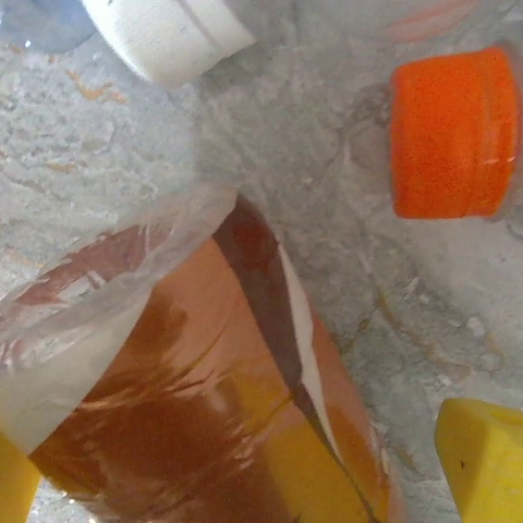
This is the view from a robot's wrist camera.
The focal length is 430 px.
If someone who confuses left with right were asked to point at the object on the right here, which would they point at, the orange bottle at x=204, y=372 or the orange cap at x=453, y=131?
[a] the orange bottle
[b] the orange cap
[a]

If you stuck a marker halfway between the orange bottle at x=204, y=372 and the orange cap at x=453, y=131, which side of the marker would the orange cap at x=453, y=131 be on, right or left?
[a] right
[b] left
[a]

